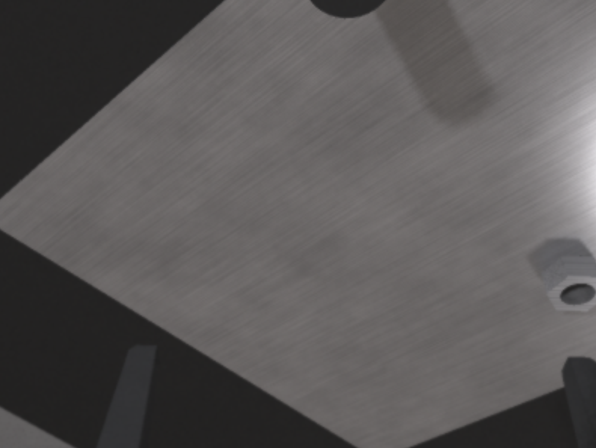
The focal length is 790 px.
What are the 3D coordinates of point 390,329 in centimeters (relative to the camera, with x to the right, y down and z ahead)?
(6.3, 7.2, 54.4)

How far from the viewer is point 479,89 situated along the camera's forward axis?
15.77 inches

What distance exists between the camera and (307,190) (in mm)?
454

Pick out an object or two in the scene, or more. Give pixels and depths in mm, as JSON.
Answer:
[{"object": "nut", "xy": [580, 291], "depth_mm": 498}]

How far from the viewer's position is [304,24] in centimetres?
37.6

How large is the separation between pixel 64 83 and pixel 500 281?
290 millimetres

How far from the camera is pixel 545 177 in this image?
1.449 feet

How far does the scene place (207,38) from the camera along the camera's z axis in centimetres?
38.2

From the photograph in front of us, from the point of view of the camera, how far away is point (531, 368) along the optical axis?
22.51 inches

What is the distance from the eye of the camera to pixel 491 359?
56.6 centimetres

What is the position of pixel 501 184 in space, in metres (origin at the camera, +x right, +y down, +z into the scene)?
(0.114, -0.022, 0.446)

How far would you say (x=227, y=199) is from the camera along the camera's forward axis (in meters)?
0.460
